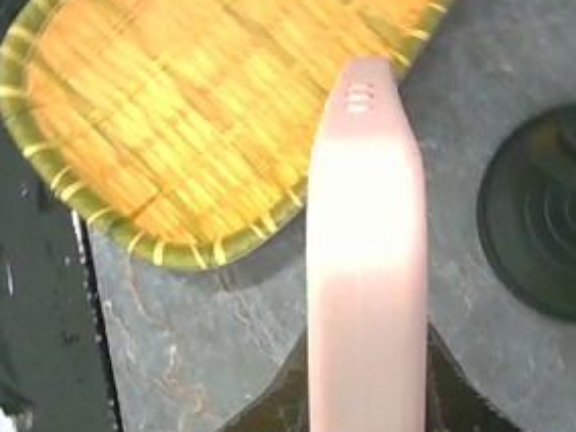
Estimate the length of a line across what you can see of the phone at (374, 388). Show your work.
Real span ~ 1.2 cm
Edge pixels: (307, 388), (424, 388)
Span in pixels = 424 - 307 = 117 px
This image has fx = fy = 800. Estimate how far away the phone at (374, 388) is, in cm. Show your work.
Depth = focal length * real span / span in pixels = 800 * 1.2 / 117 = 8.2 cm
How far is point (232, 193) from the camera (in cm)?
39.0
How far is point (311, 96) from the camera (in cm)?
39.5
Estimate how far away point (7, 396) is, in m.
0.389
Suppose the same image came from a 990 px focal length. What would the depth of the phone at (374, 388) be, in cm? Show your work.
Depth = focal length * real span / span in pixels = 990 * 1.2 / 117 = 10.2 cm
